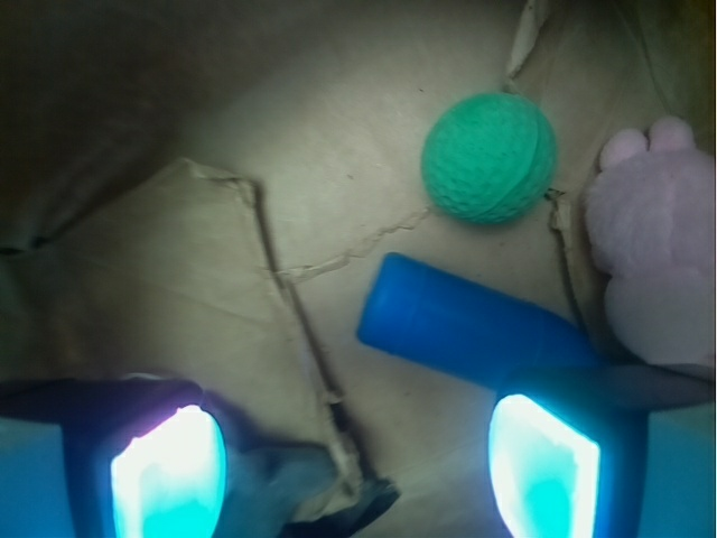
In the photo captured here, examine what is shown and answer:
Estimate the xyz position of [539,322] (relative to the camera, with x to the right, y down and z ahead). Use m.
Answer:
(0.055, 0.013, 0.100)

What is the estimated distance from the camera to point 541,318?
0.101 m

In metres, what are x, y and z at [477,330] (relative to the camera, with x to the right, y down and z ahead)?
(0.037, 0.015, 0.098)

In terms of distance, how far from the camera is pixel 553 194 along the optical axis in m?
0.109

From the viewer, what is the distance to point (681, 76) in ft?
0.312

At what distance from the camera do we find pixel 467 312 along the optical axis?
99mm

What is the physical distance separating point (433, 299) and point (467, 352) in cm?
1.7

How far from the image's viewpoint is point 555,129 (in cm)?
10.6

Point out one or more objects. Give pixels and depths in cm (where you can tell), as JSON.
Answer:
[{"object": "green dimpled ball", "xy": [490, 157]}, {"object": "pink plush bunny", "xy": [661, 241]}, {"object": "blue plastic cylinder", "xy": [469, 328], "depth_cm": 9.8}]

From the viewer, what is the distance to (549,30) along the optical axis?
103 millimetres

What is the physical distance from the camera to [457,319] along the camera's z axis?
0.322 feet

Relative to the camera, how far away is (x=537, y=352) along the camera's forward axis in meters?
0.097
